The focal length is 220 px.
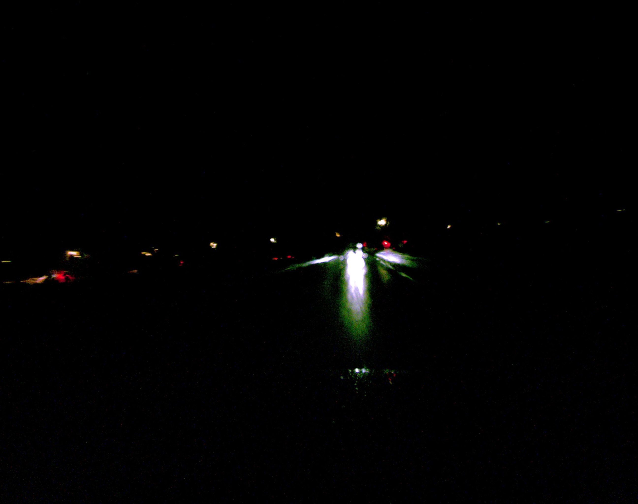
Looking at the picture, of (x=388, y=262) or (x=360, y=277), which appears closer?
(x=360, y=277)

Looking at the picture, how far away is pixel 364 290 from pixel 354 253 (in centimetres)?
3875

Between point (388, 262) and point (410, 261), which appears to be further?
point (388, 262)

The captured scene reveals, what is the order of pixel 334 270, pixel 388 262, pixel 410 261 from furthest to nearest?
pixel 388 262, pixel 334 270, pixel 410 261

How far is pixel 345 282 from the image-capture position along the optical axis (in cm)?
1171

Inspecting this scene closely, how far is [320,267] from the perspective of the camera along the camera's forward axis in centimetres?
2266

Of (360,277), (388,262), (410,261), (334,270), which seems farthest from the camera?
(388,262)

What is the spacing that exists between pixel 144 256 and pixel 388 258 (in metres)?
60.5

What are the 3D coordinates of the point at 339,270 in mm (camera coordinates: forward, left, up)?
(18033, -1551, -1296)

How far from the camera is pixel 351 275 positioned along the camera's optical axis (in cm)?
1505

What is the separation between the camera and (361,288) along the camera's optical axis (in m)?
9.80

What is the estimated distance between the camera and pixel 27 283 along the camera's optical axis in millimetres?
60925

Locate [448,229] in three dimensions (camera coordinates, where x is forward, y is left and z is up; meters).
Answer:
(78.48, -45.07, 8.71)

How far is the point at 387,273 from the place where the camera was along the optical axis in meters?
15.0

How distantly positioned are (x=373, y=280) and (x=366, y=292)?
368 cm

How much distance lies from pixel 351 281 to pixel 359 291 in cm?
304

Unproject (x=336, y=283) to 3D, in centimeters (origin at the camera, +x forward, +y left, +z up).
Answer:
(1156, -82, -147)

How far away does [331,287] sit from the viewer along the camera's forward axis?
401 inches

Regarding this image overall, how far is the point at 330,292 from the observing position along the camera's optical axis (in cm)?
908

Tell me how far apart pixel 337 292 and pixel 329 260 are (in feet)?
64.5

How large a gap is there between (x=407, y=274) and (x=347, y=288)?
4.89 metres

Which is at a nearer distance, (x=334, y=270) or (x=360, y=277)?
(x=360, y=277)

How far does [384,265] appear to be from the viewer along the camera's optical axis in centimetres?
2245
